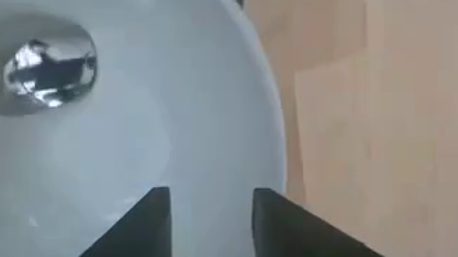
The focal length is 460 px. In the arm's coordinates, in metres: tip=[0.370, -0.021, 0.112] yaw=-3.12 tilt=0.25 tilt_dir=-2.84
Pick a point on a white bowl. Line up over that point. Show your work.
White bowl: pixel (2, 213)
Where the gripper would land: (132, 114)
Error right in the picture: about -0.062 m
Error up in the picture: about -0.040 m
Picture right, in the arm's axes = (cos(yaw), sin(yaw)) = (cos(-3.12), sin(-3.12)) = (-1.000, -0.022)
Picture up, in the arm's axes = (-sin(yaw), cos(yaw)) = (0.022, -1.000)
Move = error right * picture right + error up * picture up = -0.062 * (-1.000, -0.022) + (-0.040) * (0.022, -1.000) = (0.061, 0.041) m
Goal = tip + move = (0.370, -0.021) + (0.061, 0.041) = (0.431, 0.020) m
Length of the move = sqrt(0.061^2 + 0.041^2) = 0.073 m
Lined up before the move (within 0.02 m)? 0.073 >= 0.02, so no
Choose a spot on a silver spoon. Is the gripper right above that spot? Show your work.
Silver spoon: pixel (50, 73)
Where the gripper would land: (132, 114)
Error right in the picture: about -0.037 m
Error up in the picture: about 0.020 m
Picture right, in the arm's axes = (cos(yaw), sin(yaw)) = (cos(-3.12), sin(-3.12)) = (-1.000, -0.022)
Picture up, in the arm's axes = (-sin(yaw), cos(yaw)) = (0.022, -1.000)
Move = error right * picture right + error up * picture up = -0.037 * (-1.000, -0.022) + 0.020 * (0.022, -1.000) = (0.037, -0.019) m
Goal = tip + move = (0.370, -0.021) + (0.037, -0.019) = (0.407, -0.040) m
Length of the move = sqrt(0.037^2 + (-0.019)^2) = 0.042 m
Lined up (within 0.02 m)? 0.042 >= 0.02, so no
